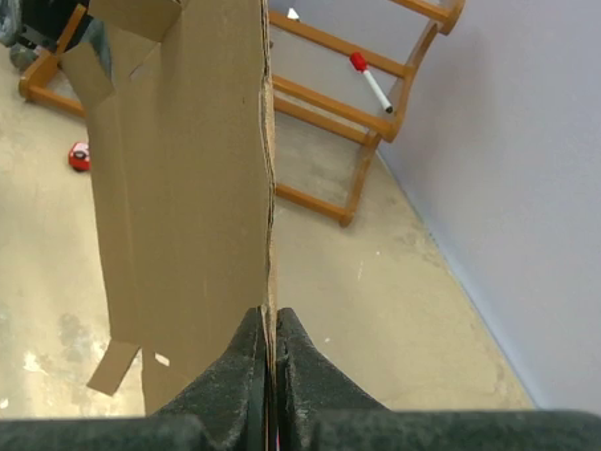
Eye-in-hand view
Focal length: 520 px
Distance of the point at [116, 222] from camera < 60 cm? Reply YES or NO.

YES

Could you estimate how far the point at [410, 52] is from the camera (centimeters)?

74.2 cm

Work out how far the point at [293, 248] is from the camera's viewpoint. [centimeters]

71.0 cm

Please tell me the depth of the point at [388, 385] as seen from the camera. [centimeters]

63.3 cm

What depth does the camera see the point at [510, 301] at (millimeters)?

702 mm

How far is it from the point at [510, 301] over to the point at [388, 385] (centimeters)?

20.8 cm

